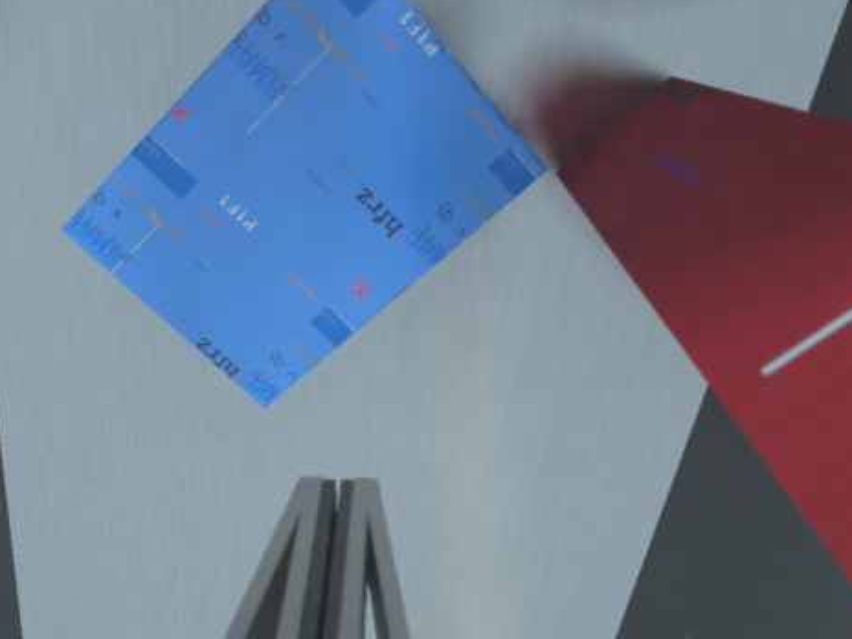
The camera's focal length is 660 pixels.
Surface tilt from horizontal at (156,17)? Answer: 0 degrees.
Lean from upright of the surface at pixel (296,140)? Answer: 90 degrees.
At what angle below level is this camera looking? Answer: 65 degrees.
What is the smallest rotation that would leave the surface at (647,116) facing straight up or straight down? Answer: 90 degrees.
